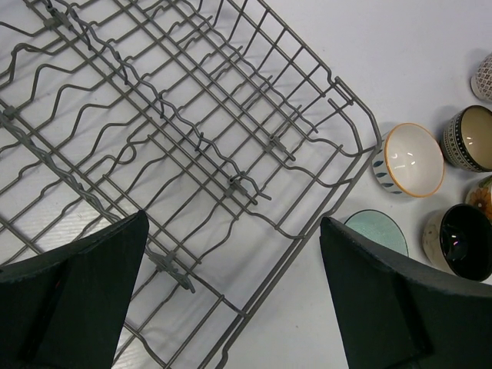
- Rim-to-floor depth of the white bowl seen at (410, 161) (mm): 48
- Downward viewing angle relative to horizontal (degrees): 68
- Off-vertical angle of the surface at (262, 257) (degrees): 89
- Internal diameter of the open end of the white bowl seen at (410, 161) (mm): 106
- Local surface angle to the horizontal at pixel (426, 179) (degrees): 67
